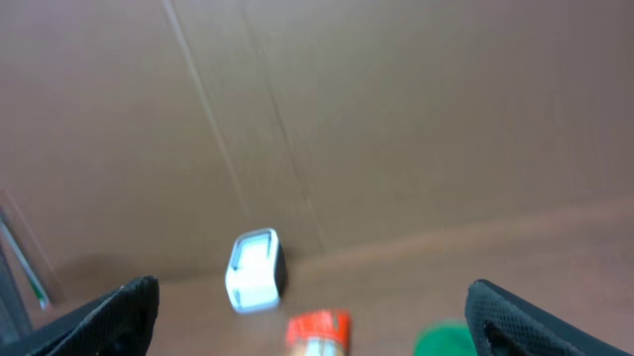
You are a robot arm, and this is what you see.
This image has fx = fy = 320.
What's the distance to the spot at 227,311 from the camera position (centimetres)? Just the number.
57.1
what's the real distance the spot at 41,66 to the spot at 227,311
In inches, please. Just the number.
26.5
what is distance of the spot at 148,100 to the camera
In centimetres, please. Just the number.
67.0
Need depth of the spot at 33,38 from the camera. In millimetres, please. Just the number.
687
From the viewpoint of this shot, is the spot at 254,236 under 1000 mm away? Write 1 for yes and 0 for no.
1
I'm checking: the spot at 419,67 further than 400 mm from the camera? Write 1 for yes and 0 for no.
1
